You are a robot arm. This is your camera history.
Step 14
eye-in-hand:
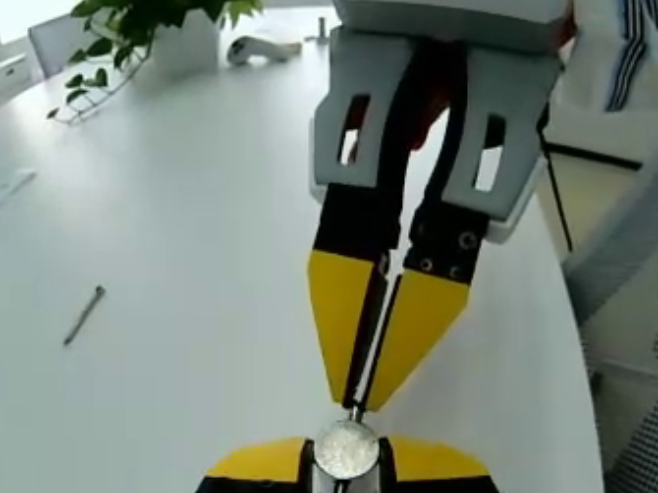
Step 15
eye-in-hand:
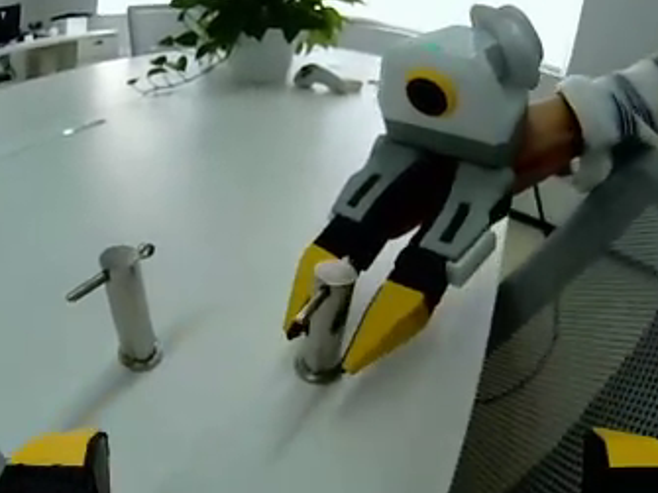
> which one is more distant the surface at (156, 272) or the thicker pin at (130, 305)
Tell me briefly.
That's the surface at (156, 272).
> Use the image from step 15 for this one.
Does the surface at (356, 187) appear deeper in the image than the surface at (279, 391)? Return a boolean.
true
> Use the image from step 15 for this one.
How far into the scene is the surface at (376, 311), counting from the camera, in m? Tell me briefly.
The surface at (376, 311) sits about 0.188 metres away.
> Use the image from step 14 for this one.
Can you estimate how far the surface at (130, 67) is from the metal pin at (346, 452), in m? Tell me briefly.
Straight line: 0.798 metres.
